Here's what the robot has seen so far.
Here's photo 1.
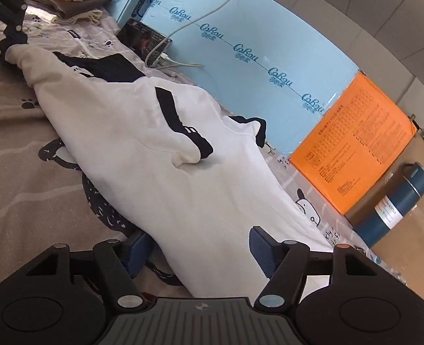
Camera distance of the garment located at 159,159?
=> Around 186 millimetres.
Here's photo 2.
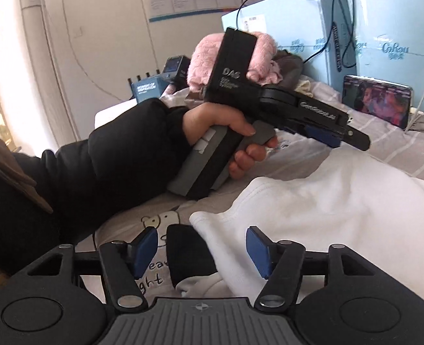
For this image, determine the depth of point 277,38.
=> Around 565 millimetres.
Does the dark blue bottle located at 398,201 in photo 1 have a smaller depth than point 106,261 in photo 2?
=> No.
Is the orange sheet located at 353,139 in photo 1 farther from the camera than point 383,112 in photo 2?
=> Yes.
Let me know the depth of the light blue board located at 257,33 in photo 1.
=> Around 439 millimetres.
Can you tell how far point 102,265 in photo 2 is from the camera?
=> Around 72 millimetres.
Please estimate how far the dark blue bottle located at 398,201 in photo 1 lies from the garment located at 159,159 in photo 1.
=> Around 484 millimetres.
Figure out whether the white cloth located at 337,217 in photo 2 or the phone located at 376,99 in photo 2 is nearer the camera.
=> The white cloth.
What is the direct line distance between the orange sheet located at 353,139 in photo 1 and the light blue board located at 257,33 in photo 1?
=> Around 320 millimetres.
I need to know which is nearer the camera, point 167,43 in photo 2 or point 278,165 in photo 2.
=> Point 278,165 in photo 2.
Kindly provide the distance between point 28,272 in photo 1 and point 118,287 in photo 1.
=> Around 34 millimetres.
